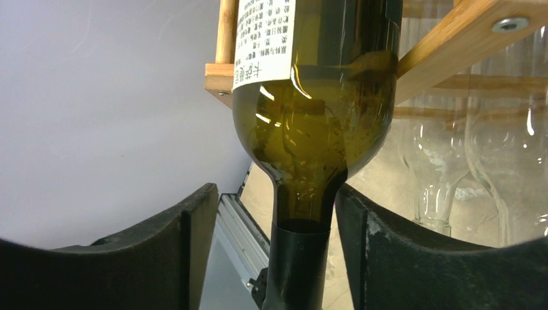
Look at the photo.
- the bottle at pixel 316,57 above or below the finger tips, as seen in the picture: above
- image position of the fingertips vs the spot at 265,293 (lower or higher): higher
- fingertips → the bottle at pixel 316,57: 7.4 centimetres
